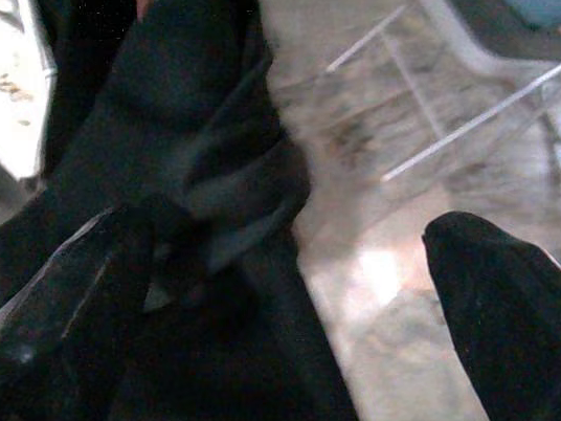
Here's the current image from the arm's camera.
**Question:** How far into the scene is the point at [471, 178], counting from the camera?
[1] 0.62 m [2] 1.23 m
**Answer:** 2

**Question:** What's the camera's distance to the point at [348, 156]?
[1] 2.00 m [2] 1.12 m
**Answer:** 2

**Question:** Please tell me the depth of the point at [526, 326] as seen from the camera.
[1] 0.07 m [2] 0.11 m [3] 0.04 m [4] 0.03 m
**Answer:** 1

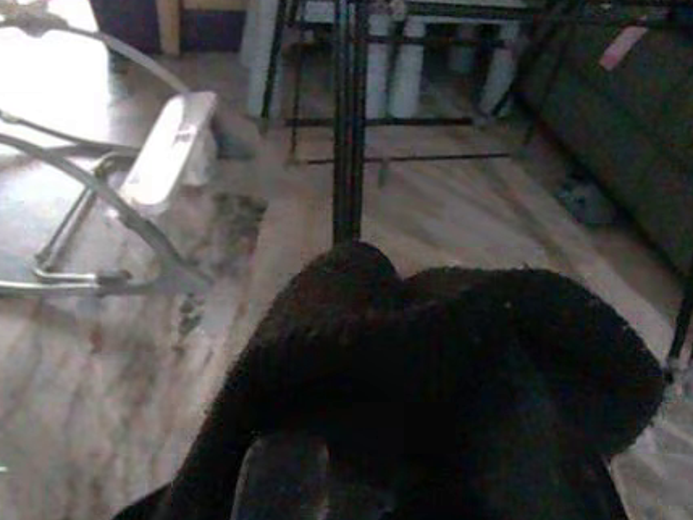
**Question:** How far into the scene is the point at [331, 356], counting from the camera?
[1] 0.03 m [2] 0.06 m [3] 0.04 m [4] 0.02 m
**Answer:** 2

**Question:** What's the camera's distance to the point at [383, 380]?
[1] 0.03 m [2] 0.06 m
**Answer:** 2

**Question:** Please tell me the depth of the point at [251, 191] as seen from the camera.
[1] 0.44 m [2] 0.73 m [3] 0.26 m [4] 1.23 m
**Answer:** 4

